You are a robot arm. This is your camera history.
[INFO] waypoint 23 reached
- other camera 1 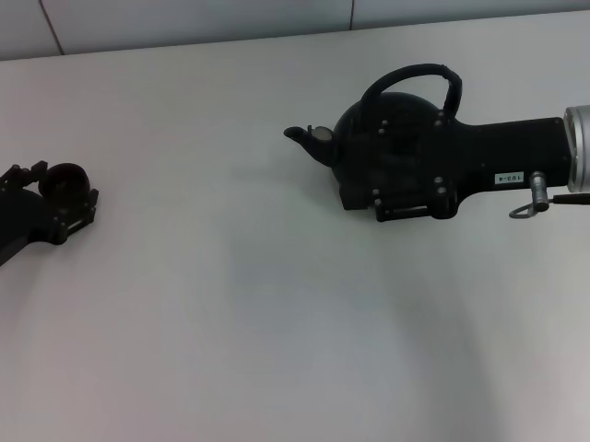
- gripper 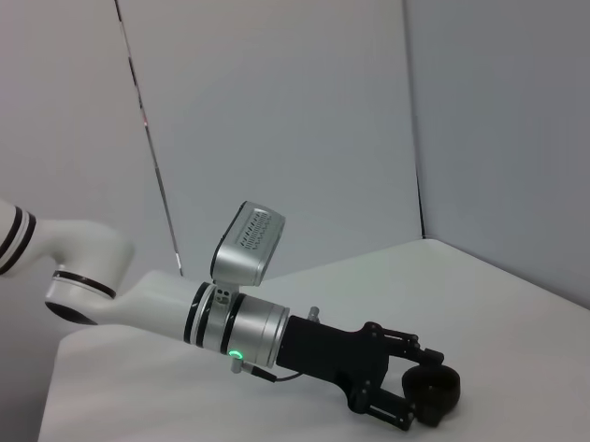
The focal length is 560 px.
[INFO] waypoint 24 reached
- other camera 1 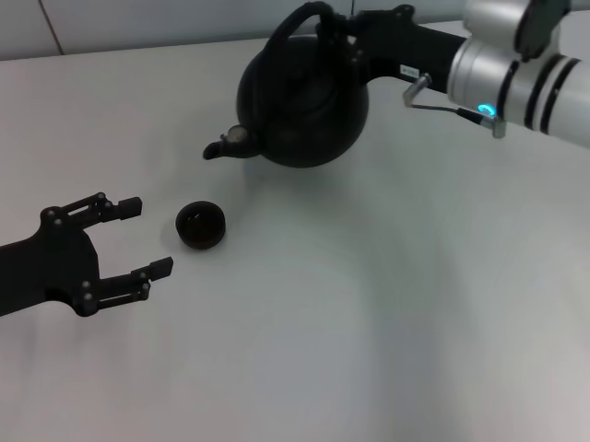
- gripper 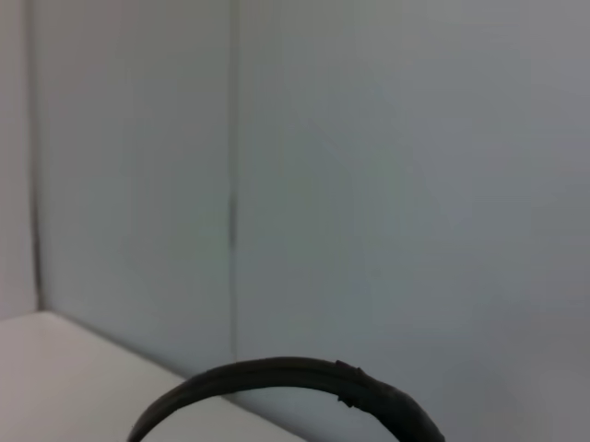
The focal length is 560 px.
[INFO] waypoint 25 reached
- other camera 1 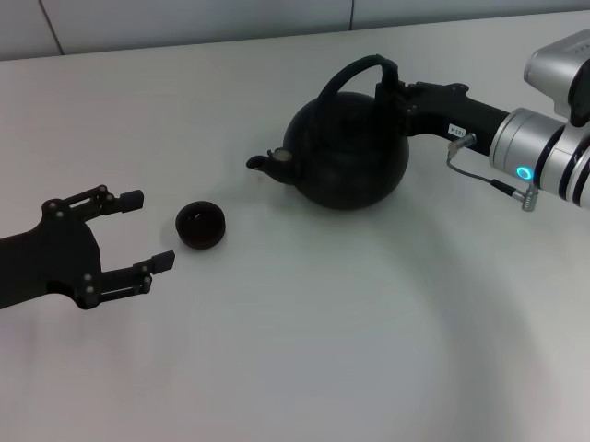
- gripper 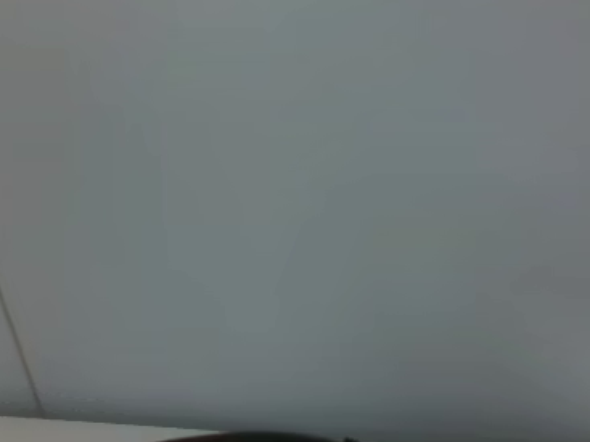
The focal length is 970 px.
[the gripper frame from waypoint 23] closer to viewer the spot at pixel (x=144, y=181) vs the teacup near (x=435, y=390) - the teacup near (x=435, y=390)
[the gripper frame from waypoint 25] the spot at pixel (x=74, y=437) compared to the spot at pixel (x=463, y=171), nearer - the spot at pixel (x=463, y=171)
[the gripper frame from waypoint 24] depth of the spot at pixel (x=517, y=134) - 35.0 cm
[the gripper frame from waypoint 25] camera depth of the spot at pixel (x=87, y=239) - 51.3 cm
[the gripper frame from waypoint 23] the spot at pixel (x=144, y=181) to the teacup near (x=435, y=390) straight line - 48.7 cm
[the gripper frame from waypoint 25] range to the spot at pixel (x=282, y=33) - 41.6 cm
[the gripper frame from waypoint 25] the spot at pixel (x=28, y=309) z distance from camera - 55.4 cm
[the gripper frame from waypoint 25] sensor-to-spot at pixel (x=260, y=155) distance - 44.5 cm
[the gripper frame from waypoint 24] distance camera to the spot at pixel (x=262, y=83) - 47.6 cm
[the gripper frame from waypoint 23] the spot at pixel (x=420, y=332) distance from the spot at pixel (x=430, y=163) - 32.5 cm
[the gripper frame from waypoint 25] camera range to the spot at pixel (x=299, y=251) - 45.6 cm
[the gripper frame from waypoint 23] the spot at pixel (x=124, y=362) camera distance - 68.9 cm
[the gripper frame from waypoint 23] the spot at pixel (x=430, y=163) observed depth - 88.0 cm
